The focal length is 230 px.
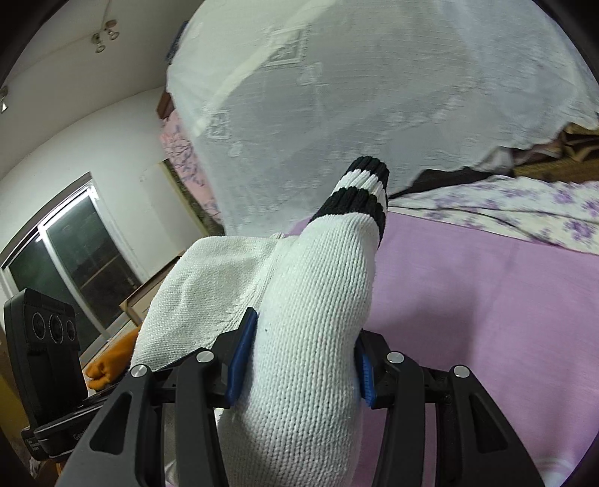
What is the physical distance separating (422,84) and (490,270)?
1.477 ft

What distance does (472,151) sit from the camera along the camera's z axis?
402 millimetres

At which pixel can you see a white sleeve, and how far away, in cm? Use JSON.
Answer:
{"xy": [318, 299], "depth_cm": 9.7}

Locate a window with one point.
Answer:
(71, 255)

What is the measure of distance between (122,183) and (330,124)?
1558 mm

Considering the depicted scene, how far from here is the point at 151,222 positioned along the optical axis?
4.723ft

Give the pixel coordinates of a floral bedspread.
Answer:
(505, 209)

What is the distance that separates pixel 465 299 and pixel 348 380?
9.99 inches

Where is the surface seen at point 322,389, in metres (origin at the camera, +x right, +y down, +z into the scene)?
(0.008, 0.050, 0.075)

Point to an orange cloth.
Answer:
(112, 359)

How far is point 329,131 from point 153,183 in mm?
1454

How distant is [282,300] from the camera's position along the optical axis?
0.105 meters

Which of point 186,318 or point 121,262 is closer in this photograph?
point 186,318

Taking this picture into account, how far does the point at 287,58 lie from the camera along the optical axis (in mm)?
512

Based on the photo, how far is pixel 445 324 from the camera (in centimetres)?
23.4

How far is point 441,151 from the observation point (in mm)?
467

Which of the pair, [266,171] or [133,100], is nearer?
[266,171]

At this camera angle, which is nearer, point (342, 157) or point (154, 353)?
point (154, 353)

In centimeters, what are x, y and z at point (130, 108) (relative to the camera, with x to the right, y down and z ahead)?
(-143.5, -122.7, 122.1)

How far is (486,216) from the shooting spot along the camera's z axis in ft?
1.019

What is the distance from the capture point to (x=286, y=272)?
12.2 centimetres

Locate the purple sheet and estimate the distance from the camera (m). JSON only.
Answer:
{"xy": [487, 318], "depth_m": 0.198}
